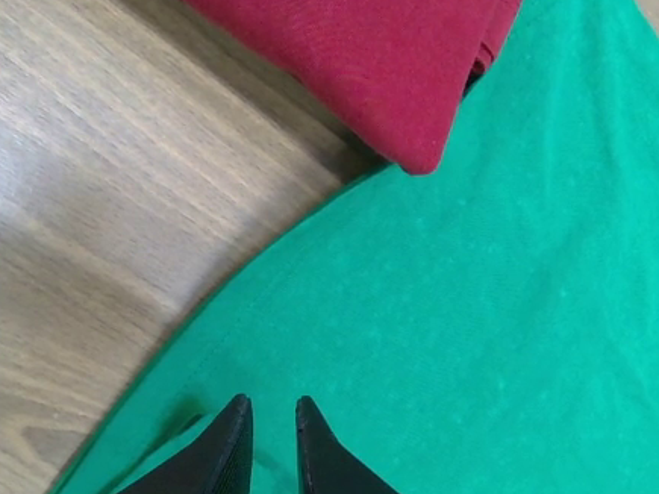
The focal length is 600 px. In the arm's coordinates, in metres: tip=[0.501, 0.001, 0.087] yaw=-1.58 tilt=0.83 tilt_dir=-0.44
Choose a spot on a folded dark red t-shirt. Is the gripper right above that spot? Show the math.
Folded dark red t-shirt: pixel (384, 28)
Spot straight below the gripper: (202, 367)
Gap right in the picture ≈ 0.041 m
Gap up in the picture ≈ 0.101 m
Picture right, in the arm's axes = (cos(yaw), sin(yaw)) = (cos(-1.58), sin(-1.58)) = (-0.009, -1.000)
Picture up, in the arm's axes = (-sin(yaw), cos(yaw)) = (1.000, -0.009)
Move = gap right · picture right + gap up · picture up = 0.041 · (-0.009, -1.000) + 0.101 · (1.000, -0.009) = (0.101, -0.042) m
New position = tip + move = (0.501, 0.001) + (0.101, -0.042) = (0.602, -0.041) m
Length of the move = √(0.101² + (-0.042)²) = 0.109 m
Lined up (within 0.02 m)? 0.109 ≥ 0.02, so no
